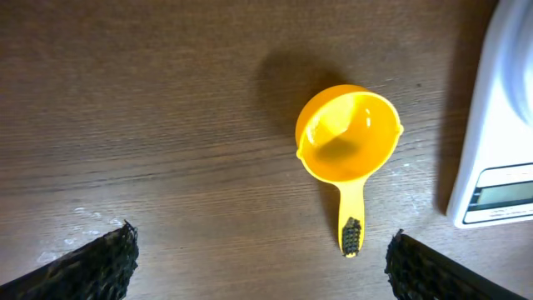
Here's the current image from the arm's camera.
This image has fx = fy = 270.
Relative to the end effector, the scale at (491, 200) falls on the right.
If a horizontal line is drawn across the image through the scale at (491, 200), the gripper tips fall below it.
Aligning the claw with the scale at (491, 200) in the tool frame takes 7.1 inches to the right and 2.3 inches down.
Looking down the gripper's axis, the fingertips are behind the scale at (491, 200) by 4.1 inches.
